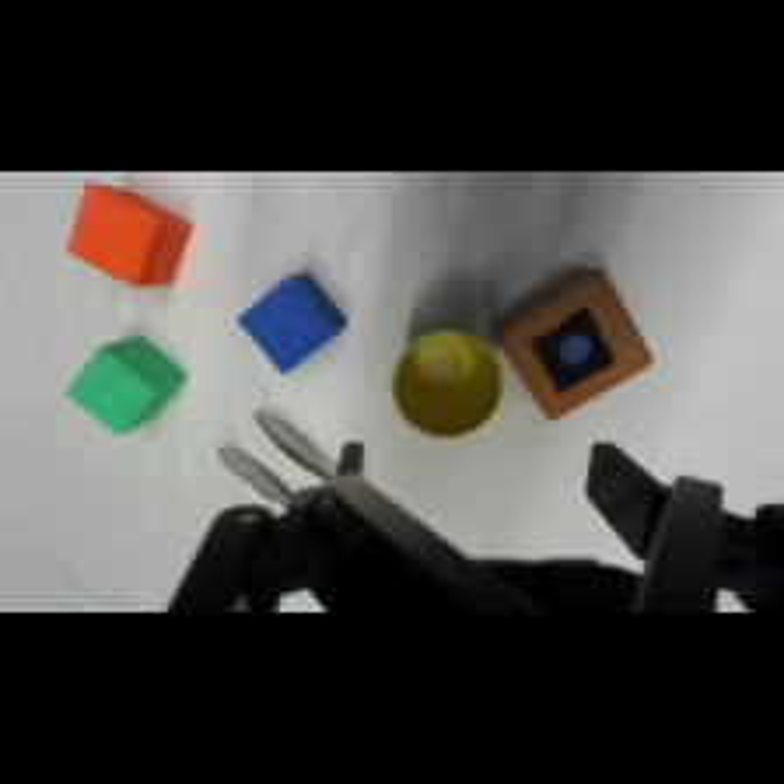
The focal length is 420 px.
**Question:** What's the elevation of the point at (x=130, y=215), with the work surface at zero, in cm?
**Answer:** 5.0

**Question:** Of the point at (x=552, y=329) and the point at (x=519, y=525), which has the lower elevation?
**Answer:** point at (x=519, y=525)

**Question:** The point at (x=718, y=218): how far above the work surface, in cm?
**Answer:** 0.0

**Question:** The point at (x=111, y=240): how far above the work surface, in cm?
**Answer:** 5.0

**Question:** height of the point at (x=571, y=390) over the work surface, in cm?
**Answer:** 3.6

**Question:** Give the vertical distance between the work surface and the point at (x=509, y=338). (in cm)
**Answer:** 3.8

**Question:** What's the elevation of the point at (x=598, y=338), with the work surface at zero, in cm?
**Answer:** 3.7

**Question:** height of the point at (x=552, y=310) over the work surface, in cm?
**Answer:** 3.7

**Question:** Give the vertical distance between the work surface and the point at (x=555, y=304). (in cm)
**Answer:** 3.8

